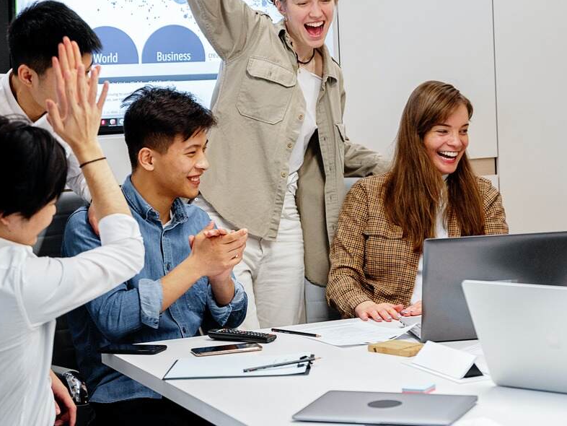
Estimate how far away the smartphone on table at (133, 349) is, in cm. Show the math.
Edges: (101, 349), (166, 349)
Physical span ≈ 15.5 cm
Span in the image = 166 - 101 = 65 px
Focal length ≈ 1000 px
Distance = focal length * physical span / span in the image = 1000 * 15.5 / 65 = 238.5 cm
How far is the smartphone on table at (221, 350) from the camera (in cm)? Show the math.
Edges: (190, 352), (261, 345)
Physical span ≈ 16.8 cm
Span in the image = sqrt((261 - 190)^2 + (352 - 345)^2) = 71 px
Distance = focal length * physical span / span in the image = 1000 * 16.8 / 71 = 236.6 cm
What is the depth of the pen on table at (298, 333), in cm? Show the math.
Edges: (271, 329), (320, 336)
Physical span ≈ 12.5 cm
Span in the image = sqrt((320 - 271)^2 + (336 - 329)^2) = 49 px
Distance = focal length * physical span / span in the image = 1000 * 12.5 / 49 = 255.1 cm
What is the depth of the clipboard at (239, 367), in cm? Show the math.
Edges: (169, 367), (313, 363)
Physical span ≈ 31.4 cm
Span in the image = sqrt((313 - 169)^2 + (367 - 363)^2) = 144 px
Distance = focal length * physical span / span in the image = 1000 * 31.4 / 144 = 218.1 cm
